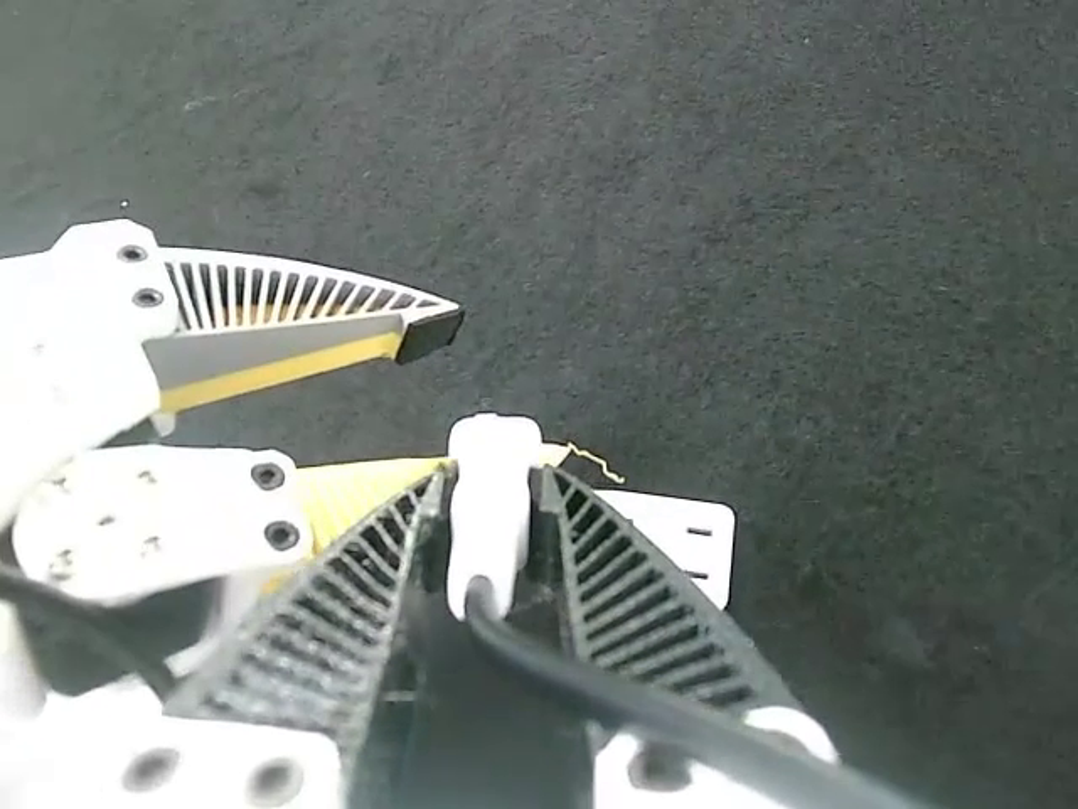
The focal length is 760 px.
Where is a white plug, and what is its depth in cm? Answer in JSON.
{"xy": [496, 447], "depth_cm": 13.2}
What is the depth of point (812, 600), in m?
0.215
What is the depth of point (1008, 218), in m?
0.240
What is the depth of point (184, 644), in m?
0.109
